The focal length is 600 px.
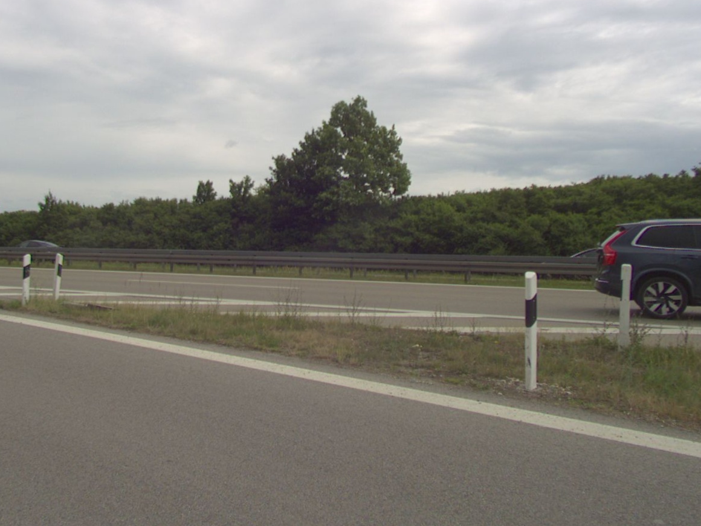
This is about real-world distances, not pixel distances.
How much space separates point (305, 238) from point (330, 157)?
19.7 ft

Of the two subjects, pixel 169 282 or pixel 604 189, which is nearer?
pixel 169 282

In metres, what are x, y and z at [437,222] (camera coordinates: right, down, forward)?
(5.49, -2.56, 40.09)

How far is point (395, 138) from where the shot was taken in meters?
45.7

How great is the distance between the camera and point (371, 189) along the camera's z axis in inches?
1774

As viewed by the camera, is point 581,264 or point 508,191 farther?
point 508,191

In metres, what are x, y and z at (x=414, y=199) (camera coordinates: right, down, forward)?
(4.54, -4.45, 44.48)

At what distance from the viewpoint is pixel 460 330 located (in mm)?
9294

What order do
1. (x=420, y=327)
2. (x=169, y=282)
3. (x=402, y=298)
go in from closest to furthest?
(x=420, y=327) < (x=402, y=298) < (x=169, y=282)

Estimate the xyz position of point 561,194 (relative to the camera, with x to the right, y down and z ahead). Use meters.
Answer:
(13.66, -4.40, 41.74)

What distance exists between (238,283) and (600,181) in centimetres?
3071

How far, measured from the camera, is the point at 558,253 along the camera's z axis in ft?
39.9

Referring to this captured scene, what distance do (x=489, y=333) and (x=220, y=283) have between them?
11.9m

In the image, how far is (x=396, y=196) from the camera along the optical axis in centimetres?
4719

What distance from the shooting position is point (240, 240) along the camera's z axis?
154 feet

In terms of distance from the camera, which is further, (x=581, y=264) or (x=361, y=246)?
(x=361, y=246)

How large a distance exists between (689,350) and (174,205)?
158 feet

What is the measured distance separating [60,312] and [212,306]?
3.06 meters

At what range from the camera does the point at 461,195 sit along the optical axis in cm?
4363

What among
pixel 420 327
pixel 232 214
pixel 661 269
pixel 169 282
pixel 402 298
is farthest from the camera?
pixel 232 214

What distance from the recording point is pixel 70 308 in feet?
35.3

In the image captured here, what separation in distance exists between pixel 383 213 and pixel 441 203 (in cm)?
433

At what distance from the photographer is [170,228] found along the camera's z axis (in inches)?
1903
